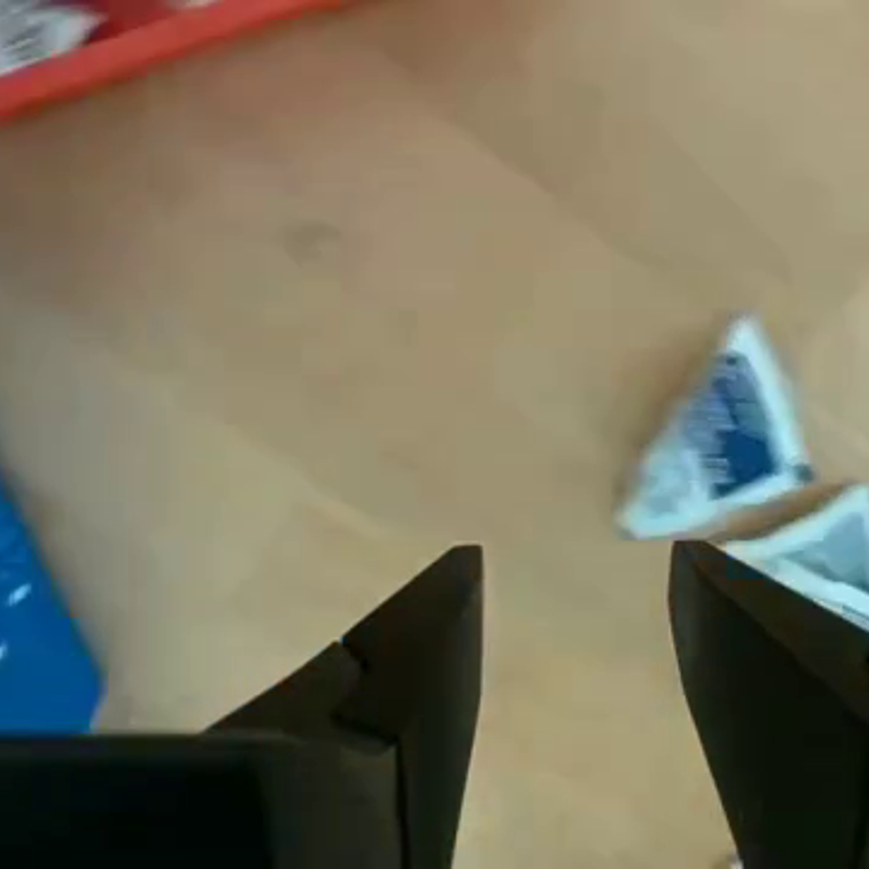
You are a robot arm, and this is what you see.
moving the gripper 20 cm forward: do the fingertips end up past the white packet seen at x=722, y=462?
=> yes
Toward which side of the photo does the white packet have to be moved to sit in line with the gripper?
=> left
